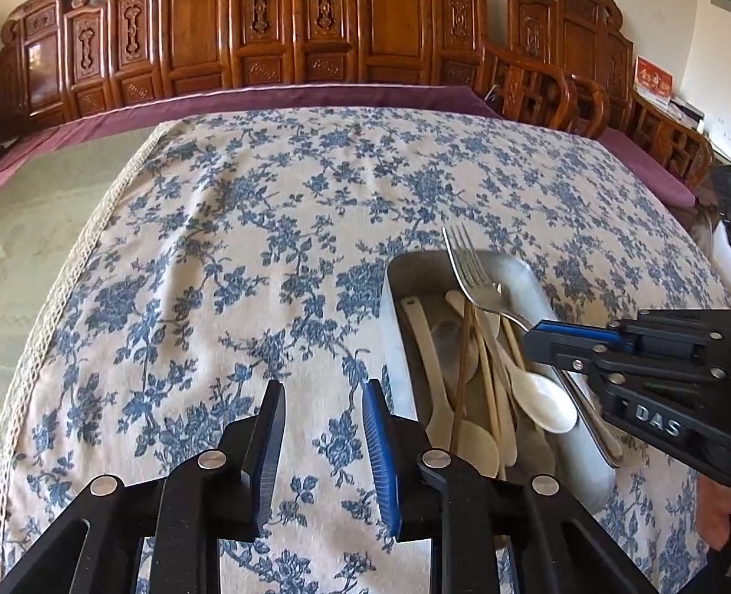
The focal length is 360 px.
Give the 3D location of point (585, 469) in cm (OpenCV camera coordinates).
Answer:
(14.9, 11.2, 18.9)

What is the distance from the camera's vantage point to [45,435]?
0.604 feet

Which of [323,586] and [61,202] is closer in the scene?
[323,586]

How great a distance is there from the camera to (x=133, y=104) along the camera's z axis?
1.017 meters

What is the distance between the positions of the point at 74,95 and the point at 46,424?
1464 millimetres

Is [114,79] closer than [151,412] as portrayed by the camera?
No

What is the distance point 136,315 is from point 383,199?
0.955ft

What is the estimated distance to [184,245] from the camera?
326 millimetres

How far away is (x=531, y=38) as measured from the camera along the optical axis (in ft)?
3.475

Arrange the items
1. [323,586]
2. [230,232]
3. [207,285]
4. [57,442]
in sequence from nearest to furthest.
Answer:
[323,586] < [57,442] < [207,285] < [230,232]

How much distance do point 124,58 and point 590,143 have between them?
1.522 metres

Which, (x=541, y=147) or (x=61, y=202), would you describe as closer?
(x=61, y=202)

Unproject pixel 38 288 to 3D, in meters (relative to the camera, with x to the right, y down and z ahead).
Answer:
(-0.358, -0.011, 0.278)

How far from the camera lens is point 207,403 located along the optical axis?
0.230 metres

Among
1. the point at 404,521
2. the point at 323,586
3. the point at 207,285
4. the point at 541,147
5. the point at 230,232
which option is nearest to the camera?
the point at 404,521

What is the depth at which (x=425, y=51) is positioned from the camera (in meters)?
1.079

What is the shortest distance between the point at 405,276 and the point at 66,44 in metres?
1.615

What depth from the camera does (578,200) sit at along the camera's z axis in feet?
1.567

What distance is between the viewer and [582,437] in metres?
0.197

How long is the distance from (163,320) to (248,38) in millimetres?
1177

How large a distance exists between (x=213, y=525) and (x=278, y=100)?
1.121m

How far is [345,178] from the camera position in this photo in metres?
0.438

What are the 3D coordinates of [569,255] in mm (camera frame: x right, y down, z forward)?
(245, -49, 382)
